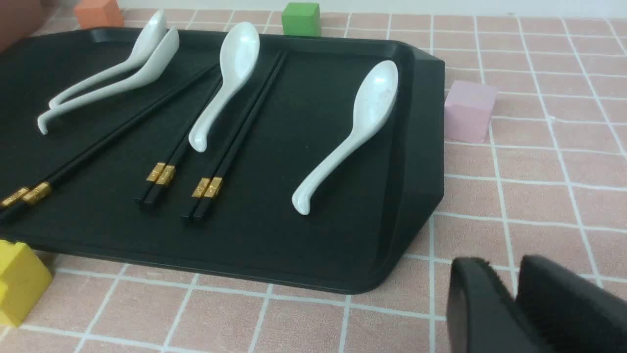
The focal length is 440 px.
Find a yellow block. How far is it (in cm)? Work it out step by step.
Position in the image: (19, 282)
Edges: (26, 244), (26, 317)
Apparent span = 317 - 244 = 73 px
Real span ~ 4.4 cm
Depth = focal length * real span / apparent span = 440 * 4.4 / 73 = 26.5 cm
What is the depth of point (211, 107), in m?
0.391
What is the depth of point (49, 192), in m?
0.340
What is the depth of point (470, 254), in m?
0.286
